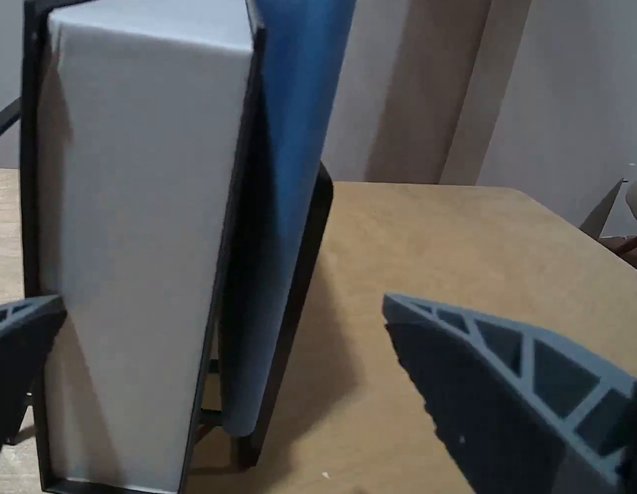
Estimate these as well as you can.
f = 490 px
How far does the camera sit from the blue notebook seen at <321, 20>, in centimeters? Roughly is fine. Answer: 11 centimeters
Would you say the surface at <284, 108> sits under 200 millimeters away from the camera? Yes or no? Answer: yes
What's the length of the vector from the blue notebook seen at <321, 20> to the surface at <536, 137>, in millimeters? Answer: 1850 millimeters
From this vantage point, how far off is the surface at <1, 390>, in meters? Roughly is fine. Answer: 0.08 meters
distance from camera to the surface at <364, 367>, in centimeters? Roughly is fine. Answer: 29 centimeters
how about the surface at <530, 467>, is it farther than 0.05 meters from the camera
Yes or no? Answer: yes
